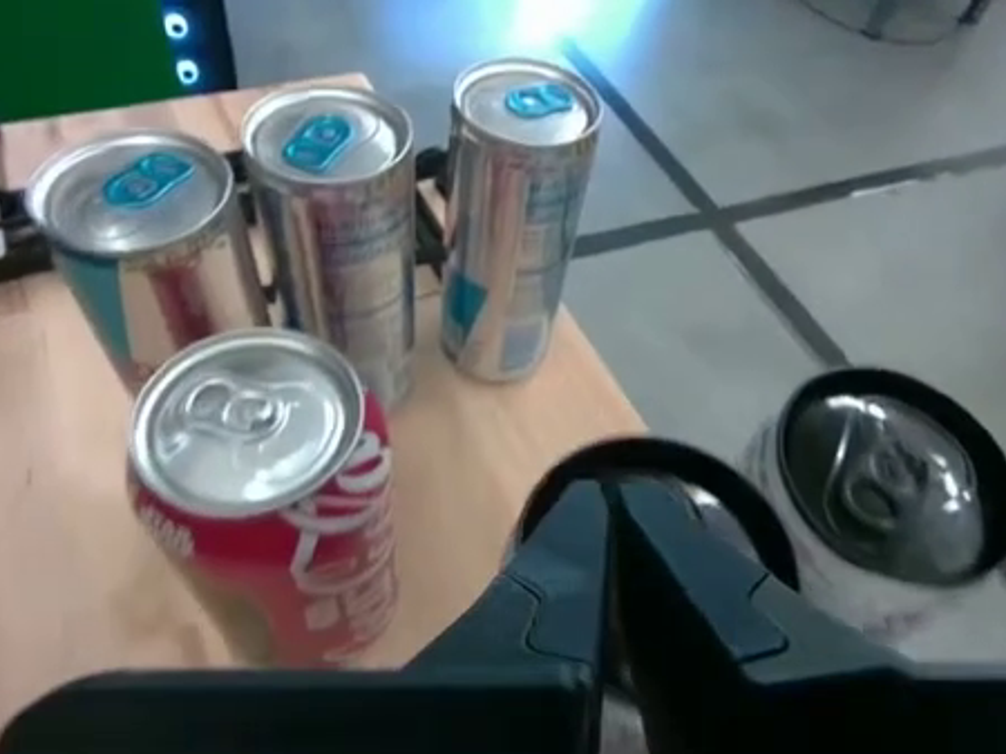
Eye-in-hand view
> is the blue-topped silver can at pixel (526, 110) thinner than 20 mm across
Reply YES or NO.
NO
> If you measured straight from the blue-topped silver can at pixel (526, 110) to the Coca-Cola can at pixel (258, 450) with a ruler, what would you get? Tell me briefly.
roughly 149 mm
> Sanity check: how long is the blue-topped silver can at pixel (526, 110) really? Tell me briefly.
Approximately 136 mm.
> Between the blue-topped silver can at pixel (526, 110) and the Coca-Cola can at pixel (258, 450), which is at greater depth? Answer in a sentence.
My answer is the blue-topped silver can.
